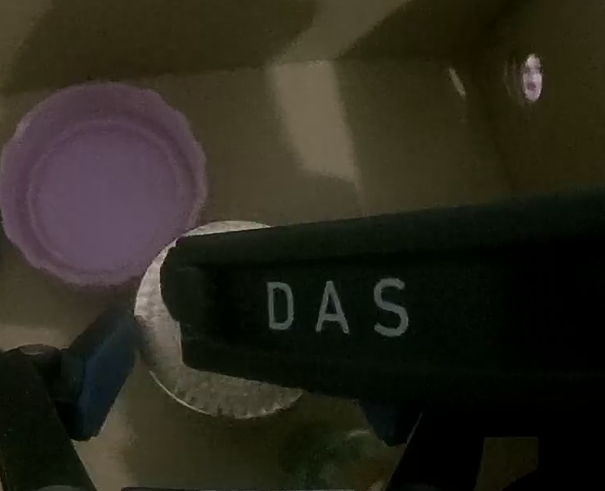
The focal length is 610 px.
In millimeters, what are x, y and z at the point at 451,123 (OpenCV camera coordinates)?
(61, -48, 239)

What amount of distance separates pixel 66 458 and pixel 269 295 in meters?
0.034

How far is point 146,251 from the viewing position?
19.4 cm

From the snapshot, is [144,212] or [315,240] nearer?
[315,240]

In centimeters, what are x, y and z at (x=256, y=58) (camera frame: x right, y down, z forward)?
(-1.7, -7.1, 22.4)

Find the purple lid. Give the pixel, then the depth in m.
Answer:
(99, 191), 0.194 m

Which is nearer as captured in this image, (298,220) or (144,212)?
(144,212)

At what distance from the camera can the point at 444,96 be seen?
241 millimetres

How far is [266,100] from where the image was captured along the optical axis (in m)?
0.227

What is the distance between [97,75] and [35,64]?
2.5 cm

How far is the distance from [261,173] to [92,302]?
0.076 meters

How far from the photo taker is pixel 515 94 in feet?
0.728

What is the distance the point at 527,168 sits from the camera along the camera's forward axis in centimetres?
22.3

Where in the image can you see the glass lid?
(229,393)

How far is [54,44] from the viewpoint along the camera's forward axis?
18.8 centimetres

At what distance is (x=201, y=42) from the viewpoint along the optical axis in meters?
0.208

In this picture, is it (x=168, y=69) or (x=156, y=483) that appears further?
(x=168, y=69)

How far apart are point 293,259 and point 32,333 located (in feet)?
0.512

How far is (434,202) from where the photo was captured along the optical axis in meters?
0.229
